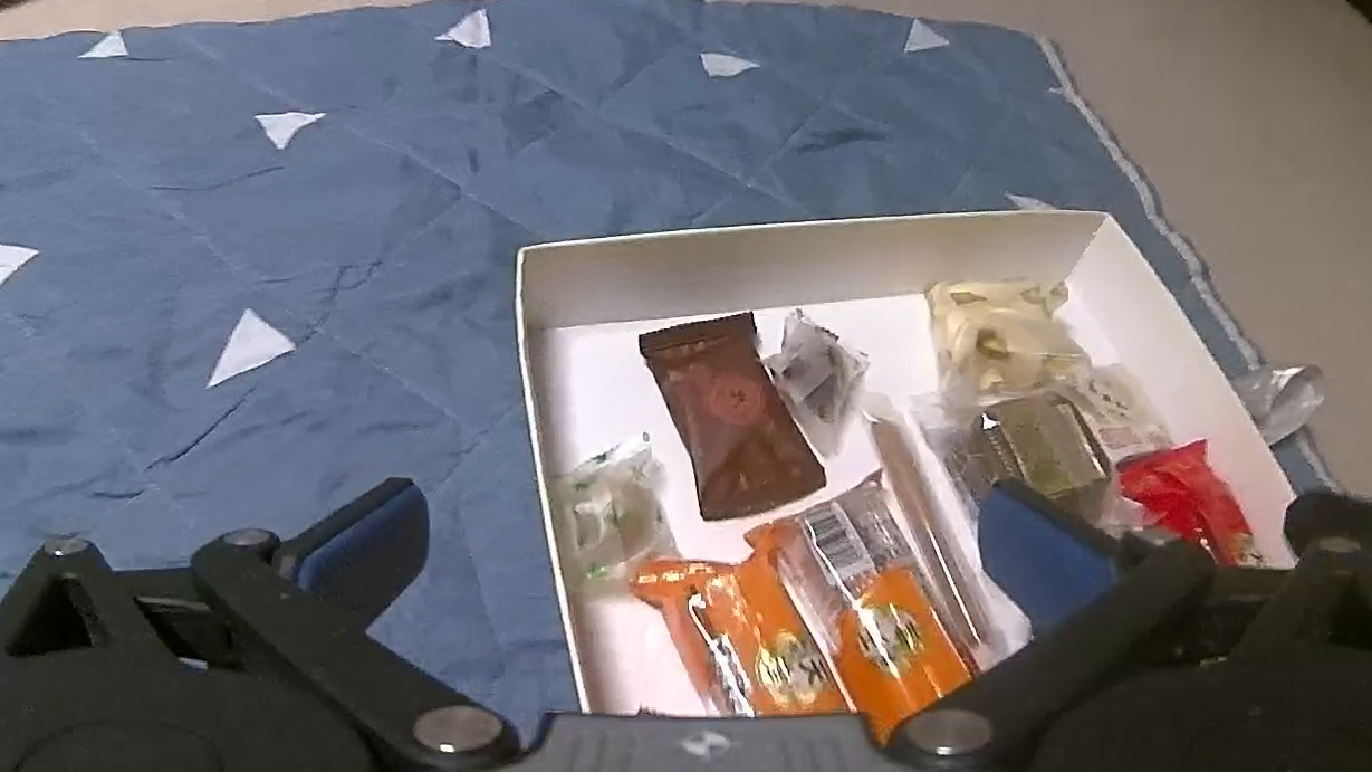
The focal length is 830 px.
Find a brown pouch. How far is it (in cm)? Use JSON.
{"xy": [732, 416], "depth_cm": 35.1}
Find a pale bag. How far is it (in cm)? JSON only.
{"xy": [995, 332], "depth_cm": 37.9}
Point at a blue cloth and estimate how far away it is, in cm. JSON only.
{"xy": [146, 238], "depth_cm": 36.8}
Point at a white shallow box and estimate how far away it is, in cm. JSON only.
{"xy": [817, 247], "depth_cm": 39.7}
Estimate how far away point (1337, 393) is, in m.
0.456
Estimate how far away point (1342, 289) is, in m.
0.536
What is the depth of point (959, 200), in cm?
49.6
